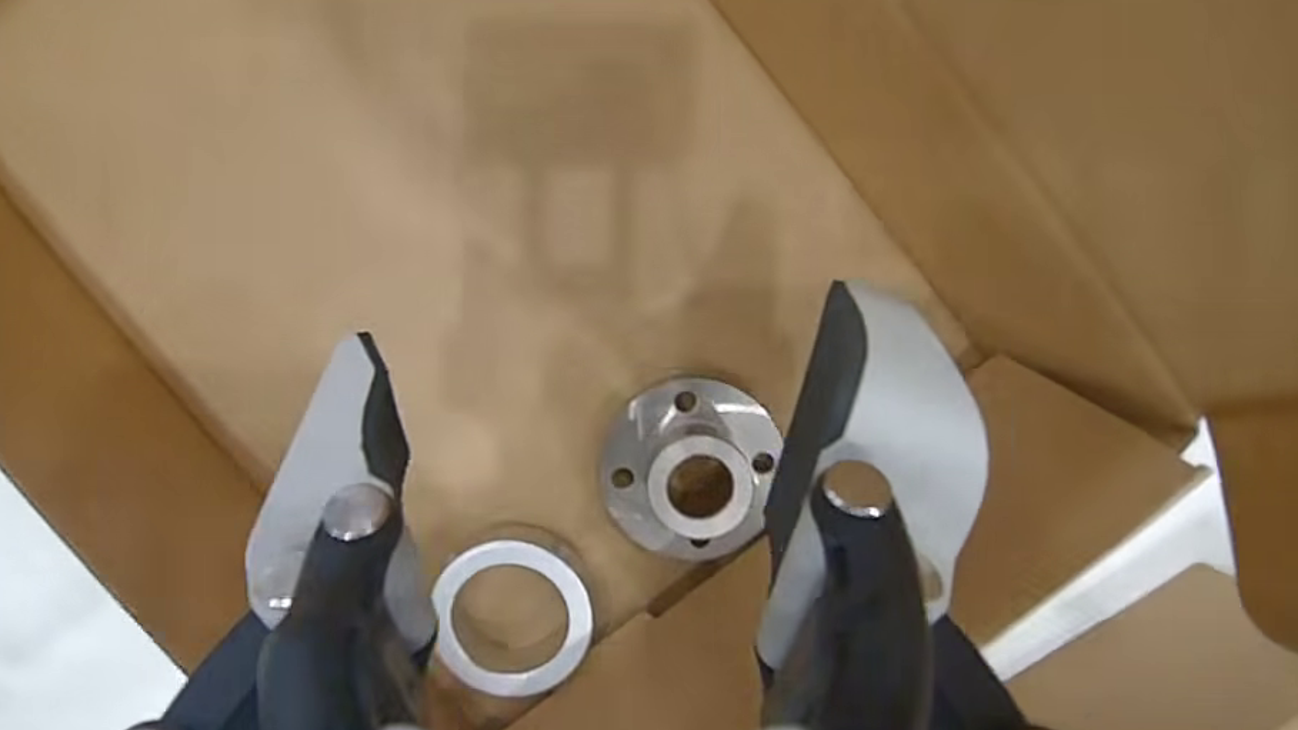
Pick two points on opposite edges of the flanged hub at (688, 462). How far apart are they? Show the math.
Physical size ≈ 6.0 cm
Opposite edges: (665, 558), (709, 379)
Apparent size = sqrt((709 - 665)^2 + (558 - 379)^2) = 184 px
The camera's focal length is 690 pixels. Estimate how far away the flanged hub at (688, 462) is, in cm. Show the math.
Distance = focal length * physical size / apparent size = 690 * 6.0 / 184 = 22.5 cm
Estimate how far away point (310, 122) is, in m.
0.214
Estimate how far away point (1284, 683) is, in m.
0.171
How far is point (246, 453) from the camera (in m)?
0.219
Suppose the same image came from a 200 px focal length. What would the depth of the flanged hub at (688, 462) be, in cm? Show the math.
Distance = focal length * physical size / apparent size = 200 * 6.0 / 184 = 6.5 cm
